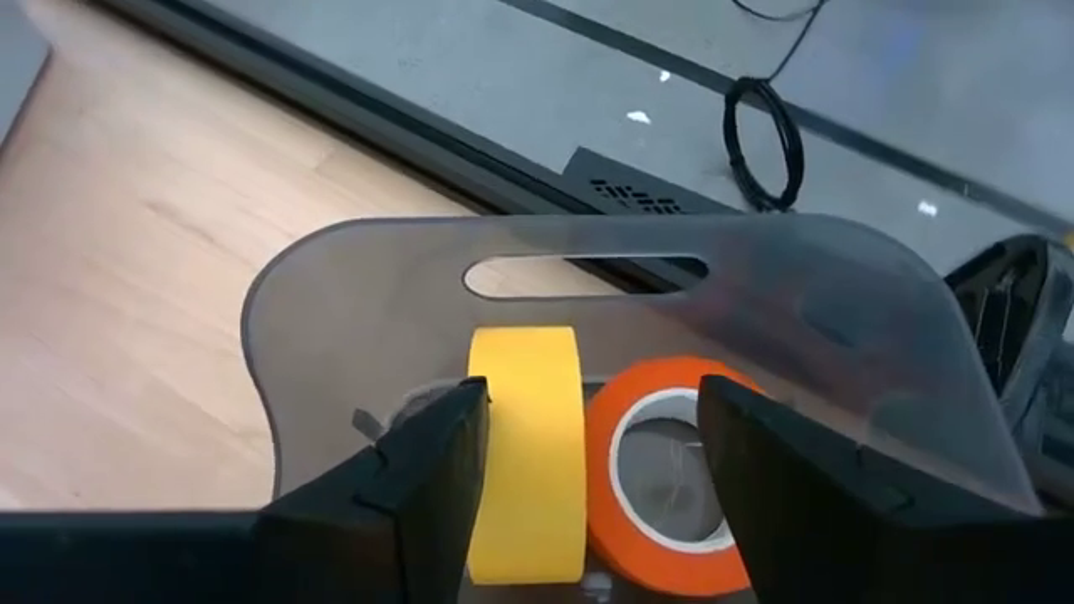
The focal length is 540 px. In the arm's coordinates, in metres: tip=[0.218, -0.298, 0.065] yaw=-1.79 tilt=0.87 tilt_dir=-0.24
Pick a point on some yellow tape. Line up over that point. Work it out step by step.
Yellow tape: at (524, 445)
Spot straight below the gripper: (588, 410)
Gap right in the picture ≈ -0.014 m
Gap up in the picture ≈ -0.008 m
Picture right, in the arm's axes = (cos(yaw), sin(yaw)) = (cos(-1.79), sin(-1.79)) = (-0.217, -0.976)
Picture up, in the arm's axes = (-sin(yaw), cos(yaw)) = (0.976, -0.217)
Move = gap right · picture right + gap up · picture up = -0.014 · (-0.217, -0.976) + (-0.008) · (0.976, -0.217) = (-0.005, 0.015) m
Goal = tip + move = (0.218, -0.298) + (-0.005, 0.015) = (0.213, -0.283) m
Length of the move = √((-0.005)² + 0.015²) = 0.016 m
Already lined up (within 0.02 m)? 0.016 < 0.02, so yes
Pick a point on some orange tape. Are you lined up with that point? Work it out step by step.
Orange tape: at (673, 479)
Spot straight below the gripper: (588, 410)
Gap right in the picture ≈ 0.030 m
Gap up in the picture ≈ -0.003 m
Picture right, in the arm's axes = (cos(yaw), sin(yaw)) = (cos(-1.79), sin(-1.79)) = (-0.217, -0.976)
Picture up, in the arm's axes = (-sin(yaw), cos(yaw)) = (0.976, -0.217)
Move = gap right · picture right + gap up · picture up = 0.030 · (-0.217, -0.976) + (-0.003) · (0.976, -0.217) = (-0.009, -0.029) m
Goal = tip + move = (0.218, -0.298) + (-0.009, -0.029) = (0.209, -0.327) m
Length of the move = √((-0.009)² + (-0.029)²) = 0.030 m
Lined up (within 0.02 m)? 0.030 ≥ 0.02, so no
